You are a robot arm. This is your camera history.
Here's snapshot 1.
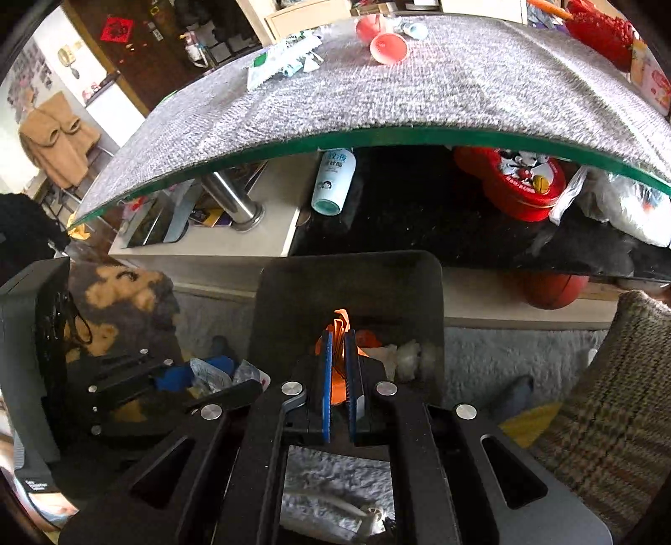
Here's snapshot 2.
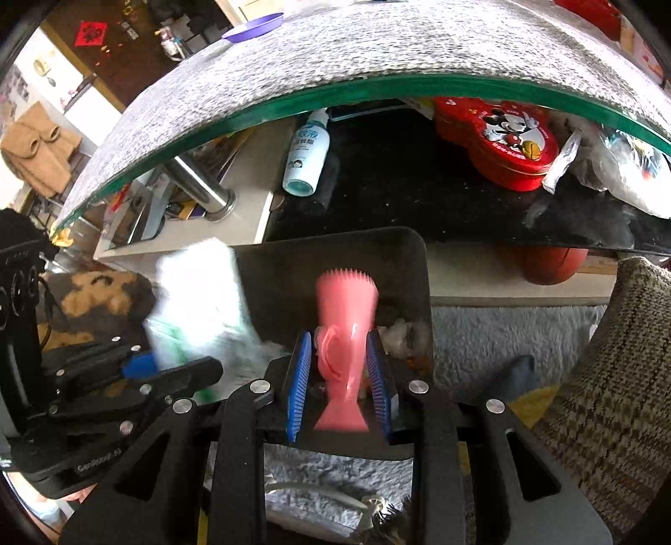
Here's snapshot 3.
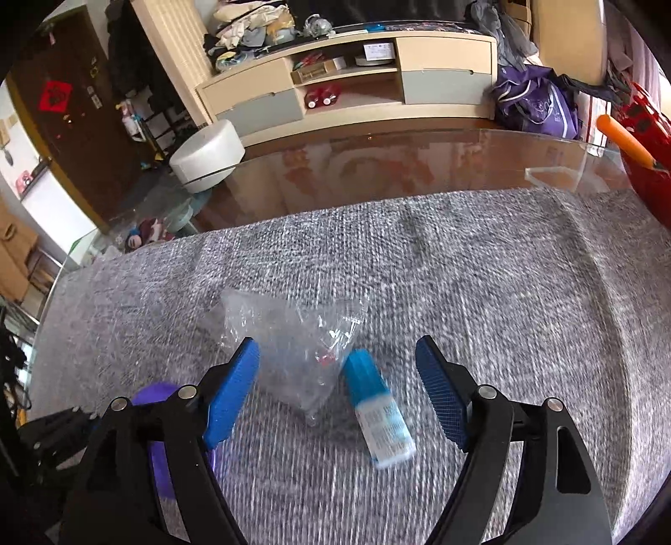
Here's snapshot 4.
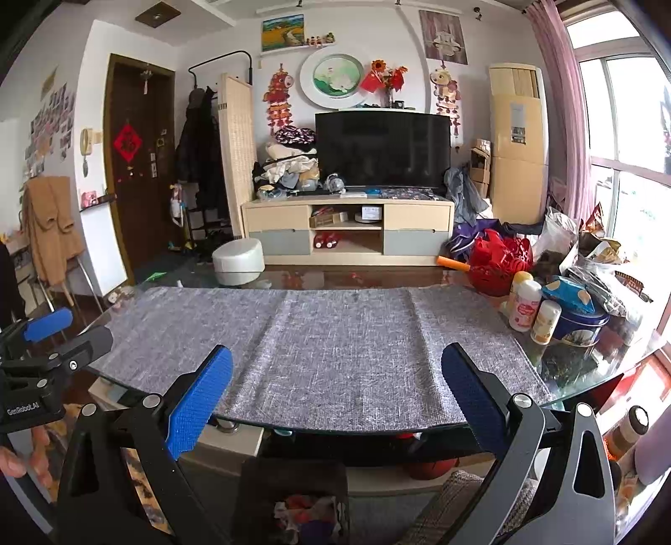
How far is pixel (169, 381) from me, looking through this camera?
363 millimetres
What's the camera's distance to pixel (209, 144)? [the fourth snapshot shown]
1868 millimetres
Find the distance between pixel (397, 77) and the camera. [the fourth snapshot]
1538 millimetres
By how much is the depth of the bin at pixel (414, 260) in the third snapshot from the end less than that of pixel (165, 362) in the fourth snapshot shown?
208 millimetres
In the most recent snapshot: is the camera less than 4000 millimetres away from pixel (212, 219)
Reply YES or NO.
YES
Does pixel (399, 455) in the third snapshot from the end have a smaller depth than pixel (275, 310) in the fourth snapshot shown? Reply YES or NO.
YES
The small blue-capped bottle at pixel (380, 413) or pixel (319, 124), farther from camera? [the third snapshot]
Pixel (319, 124)
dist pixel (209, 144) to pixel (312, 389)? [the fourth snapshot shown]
2274 millimetres
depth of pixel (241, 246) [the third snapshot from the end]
282 millimetres
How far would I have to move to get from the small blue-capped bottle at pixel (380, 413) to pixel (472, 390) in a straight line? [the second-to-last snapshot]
42 millimetres
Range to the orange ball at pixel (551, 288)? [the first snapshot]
244 millimetres
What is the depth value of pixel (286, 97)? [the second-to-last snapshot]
1027 millimetres
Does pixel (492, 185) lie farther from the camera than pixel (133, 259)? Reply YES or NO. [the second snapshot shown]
NO
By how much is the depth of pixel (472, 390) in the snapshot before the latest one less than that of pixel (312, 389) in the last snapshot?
295 millimetres
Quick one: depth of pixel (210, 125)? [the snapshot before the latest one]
1027 millimetres
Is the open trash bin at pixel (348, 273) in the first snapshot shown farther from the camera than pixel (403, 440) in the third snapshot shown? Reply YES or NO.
YES
